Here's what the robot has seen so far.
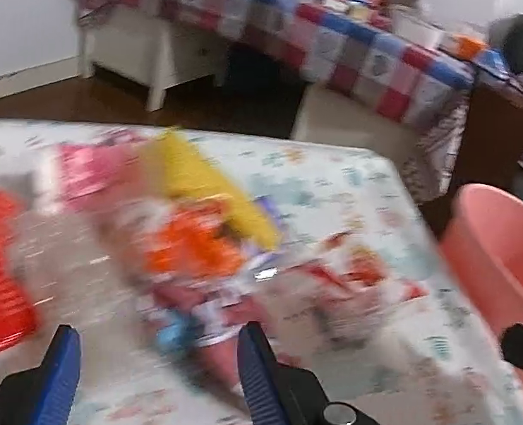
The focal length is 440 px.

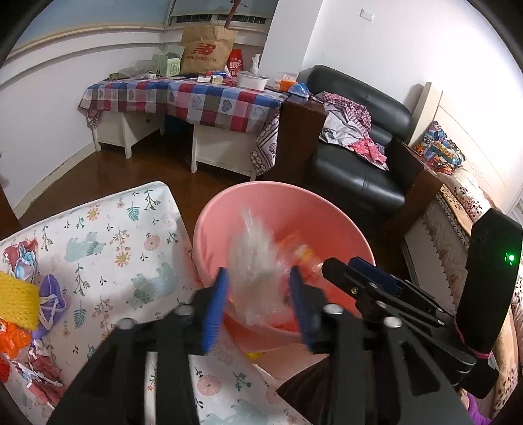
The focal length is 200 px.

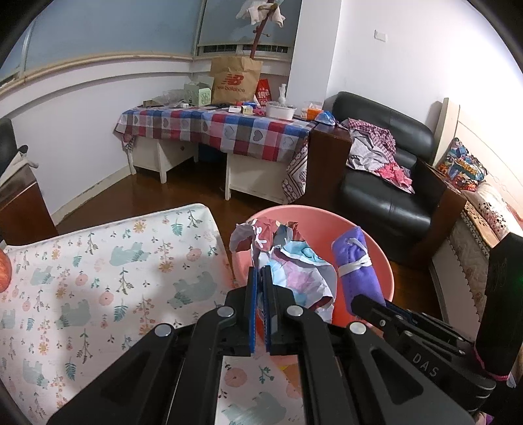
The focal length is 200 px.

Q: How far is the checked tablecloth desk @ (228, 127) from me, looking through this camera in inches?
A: 36.0 in
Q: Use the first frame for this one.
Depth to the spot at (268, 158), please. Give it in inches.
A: 15.2 in
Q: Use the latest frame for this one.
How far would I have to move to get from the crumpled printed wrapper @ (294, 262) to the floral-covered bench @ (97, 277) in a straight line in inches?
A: 10.2 in
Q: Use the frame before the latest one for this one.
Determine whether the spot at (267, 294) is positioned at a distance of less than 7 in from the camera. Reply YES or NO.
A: YES
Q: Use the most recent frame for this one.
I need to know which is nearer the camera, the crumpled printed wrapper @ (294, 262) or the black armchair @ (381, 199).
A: the crumpled printed wrapper
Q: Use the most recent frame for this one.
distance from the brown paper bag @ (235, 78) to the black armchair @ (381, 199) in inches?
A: 44.2 in
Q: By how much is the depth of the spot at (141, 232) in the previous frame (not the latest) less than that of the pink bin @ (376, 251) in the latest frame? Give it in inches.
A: 1.9 in
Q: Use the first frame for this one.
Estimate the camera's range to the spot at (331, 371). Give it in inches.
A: 9.4 in
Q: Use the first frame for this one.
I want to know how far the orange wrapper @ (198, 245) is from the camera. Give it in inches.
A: 8.1 in
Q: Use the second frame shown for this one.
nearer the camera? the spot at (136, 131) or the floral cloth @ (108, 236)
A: the floral cloth @ (108, 236)
